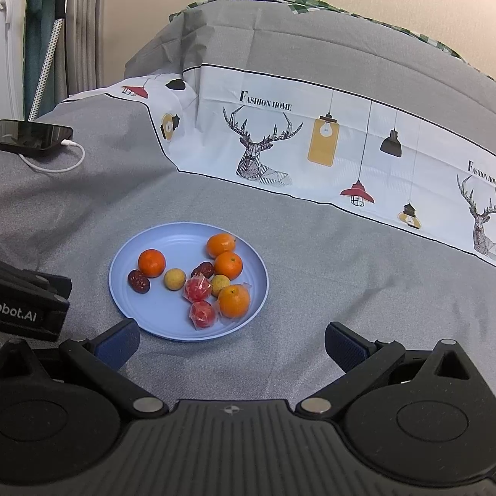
### If you numbered the black phone and the orange at <151, 260> from left to right, which would get number 1: the orange at <151, 260> or the black phone?
the black phone

### Which sits closer to the frame's right border: the black phone or the red fruit at <202, 314>?
the red fruit

### Suppose a robot must pull the grey cloth at <335, 264>, not push it, so it ends up further off-centre in the image. Which side of the grey cloth at <335, 264> should the gripper hold, right or left?
right

### Ranking the objects by how close they appear to the image's bottom edge, closest first, does the black phone rank above the red fruit at <202, 314>?
no

